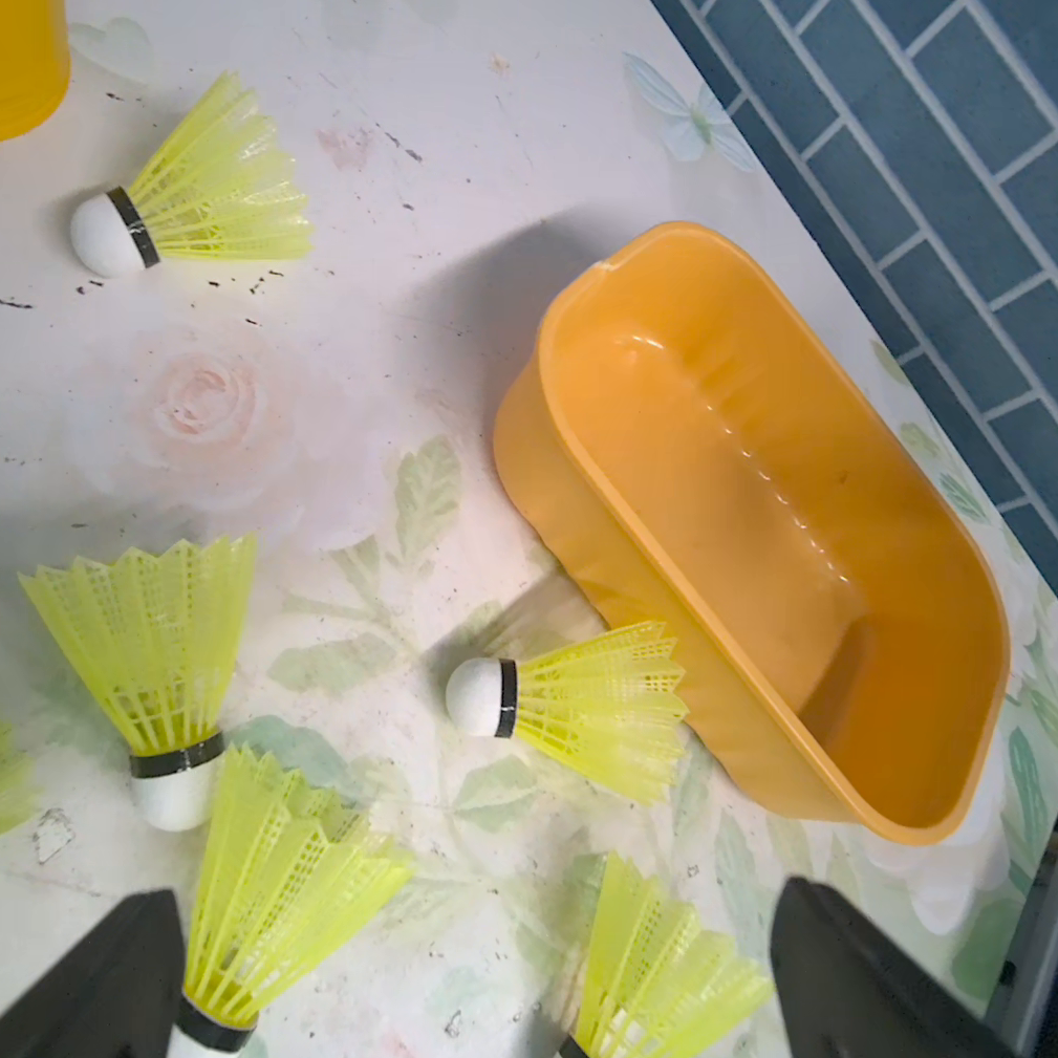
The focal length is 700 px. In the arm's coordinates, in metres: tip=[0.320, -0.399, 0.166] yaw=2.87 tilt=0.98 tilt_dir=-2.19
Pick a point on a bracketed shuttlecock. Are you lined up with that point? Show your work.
Bracketed shuttlecock: pixel (299, 877)
Where the gripper would land, going straight down: (296, 866)
Offset right in the picture ≈ 0.001 m
Offset up in the picture ≈ -0.003 m
Picture right, in the arm's axes = (cos(yaw), sin(yaw)) = (cos(2.87), sin(2.87)) = (-0.963, 0.268)
Picture up, in the arm's axes = (-sin(yaw), cos(yaw)) = (-0.268, -0.963)
Move = offset right × picture right + offset up × picture up = 0.001 × (-0.963, 0.268) + (-0.003) × (-0.268, -0.963) = (0.000, 0.003) m
New position = tip + move = (0.320, -0.399) + (0.000, 0.003) = (0.320, -0.396) m
Length of the move = √(0.000² + 0.003²) = 0.003 m
Lined up (within 0.02 m)? 0.003 < 0.02, so yes
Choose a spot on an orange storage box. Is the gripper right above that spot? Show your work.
Orange storage box: pixel (718, 488)
Where the gripper would land, going straight down: (296, 866)
Offset right in the picture ≈ 0.213 m
Offset up in the picture ≈ 0.159 m
Picture right, in the arm's axes = (cos(yaw), sin(yaw)) = (cos(2.87), sin(2.87)) = (-0.963, 0.268)
Picture up, in the arm's axes = (-sin(yaw), cos(yaw)) = (-0.268, -0.963)
Move = offset right × picture right + offset up × picture up = 0.213 × (-0.963, 0.268) + 0.159 × (-0.268, -0.963) = (-0.248, -0.096) m
New position = tip + move = (0.320, -0.399) + (-0.248, -0.096) = (0.072, -0.495) m
Length of the move = √((-0.248)² + (-0.096)²) = 0.266 m
Lined up (within 0.02 m)? 0.266 ≥ 0.02, so no
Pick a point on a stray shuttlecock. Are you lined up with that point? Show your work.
Stray shuttlecock: pixel (585, 702)
Where the gripper would land, going straight down: (296, 866)
Offset right in the picture ≈ 0.105 m
Offset up in the picture ≈ 0.047 m
Picture right, in the arm's axes = (cos(yaw), sin(yaw)) = (cos(2.87), sin(2.87)) = (-0.963, 0.268)
Picture up, in the arm's axes = (-sin(yaw), cos(yaw)) = (-0.268, -0.963)
Move = offset right × picture right + offset up × picture up = 0.105 × (-0.963, 0.268) + 0.047 × (-0.268, -0.963) = (-0.114, -0.017) m
New position = tip + move = (0.320, -0.399) + (-0.114, -0.017) = (0.206, -0.416) m
Length of the move = √((-0.114)² + (-0.017)²) = 0.115 m
Lined up (within 0.02 m)? 0.115 ≥ 0.02, so no
